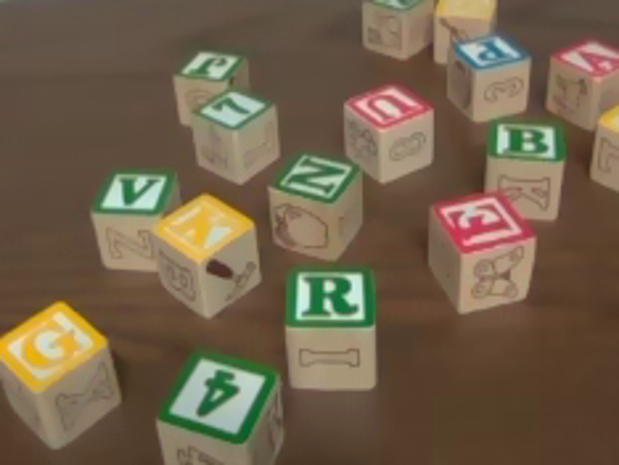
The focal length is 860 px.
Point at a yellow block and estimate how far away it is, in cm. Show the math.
Pixel: (56, 339)
Edge pixels: (11, 369), (85, 322)
Size in the image = √((85 - 11)² + (369 - 322)²) = 88 px
Physical size ≈ 2.9 cm
Depth = focal length · physical size / size in the image = 860 · 2.9 / 88 = 28.3 cm
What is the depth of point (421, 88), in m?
0.457
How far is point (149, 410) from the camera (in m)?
0.299
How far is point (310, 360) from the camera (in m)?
0.292
